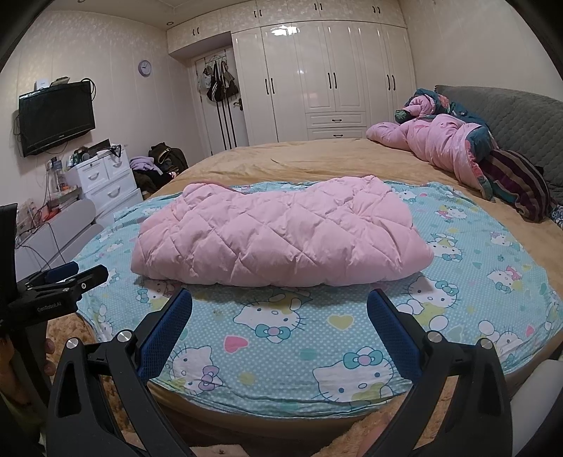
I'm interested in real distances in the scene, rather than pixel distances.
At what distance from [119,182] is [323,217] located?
1.778 m

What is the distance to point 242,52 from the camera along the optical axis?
208.8 cm

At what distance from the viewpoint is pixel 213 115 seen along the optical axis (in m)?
3.106

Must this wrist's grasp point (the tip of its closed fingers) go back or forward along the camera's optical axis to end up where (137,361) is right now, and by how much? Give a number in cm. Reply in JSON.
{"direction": "back", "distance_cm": 7.1}

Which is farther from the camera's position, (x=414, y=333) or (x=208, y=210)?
(x=208, y=210)

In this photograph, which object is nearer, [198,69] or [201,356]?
[201,356]

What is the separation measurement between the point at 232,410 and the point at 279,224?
0.291 m

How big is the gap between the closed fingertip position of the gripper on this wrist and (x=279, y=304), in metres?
0.217

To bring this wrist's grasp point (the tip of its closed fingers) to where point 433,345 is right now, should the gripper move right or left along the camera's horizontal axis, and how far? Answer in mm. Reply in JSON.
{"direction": "right", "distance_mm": 57}

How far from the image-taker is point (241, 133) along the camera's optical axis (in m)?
3.172

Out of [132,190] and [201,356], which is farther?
[132,190]

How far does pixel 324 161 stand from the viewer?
1092 millimetres

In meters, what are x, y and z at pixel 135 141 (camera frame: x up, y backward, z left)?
(1.019, -1.902, 1.632)

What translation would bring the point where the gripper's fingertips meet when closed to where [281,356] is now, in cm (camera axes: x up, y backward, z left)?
(-12.9, -12.2, -0.2)

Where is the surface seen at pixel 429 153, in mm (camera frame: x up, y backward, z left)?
(411, -883, -790)

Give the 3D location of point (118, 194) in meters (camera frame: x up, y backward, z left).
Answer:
(0.304, -1.387, 1.313)

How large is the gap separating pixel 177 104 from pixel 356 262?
3457mm

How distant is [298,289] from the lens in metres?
0.352

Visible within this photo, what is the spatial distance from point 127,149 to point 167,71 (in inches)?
59.63

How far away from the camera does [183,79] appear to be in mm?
2616

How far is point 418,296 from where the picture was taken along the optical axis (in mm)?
284

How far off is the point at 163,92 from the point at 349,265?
3254 mm

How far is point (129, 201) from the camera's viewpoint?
1505 mm

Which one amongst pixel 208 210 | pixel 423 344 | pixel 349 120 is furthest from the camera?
pixel 349 120

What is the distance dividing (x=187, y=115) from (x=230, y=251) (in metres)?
3.481

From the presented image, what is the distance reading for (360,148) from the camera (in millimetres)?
1342

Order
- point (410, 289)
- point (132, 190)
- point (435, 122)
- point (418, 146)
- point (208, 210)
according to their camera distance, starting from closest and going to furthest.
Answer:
point (410, 289) → point (208, 210) → point (435, 122) → point (418, 146) → point (132, 190)
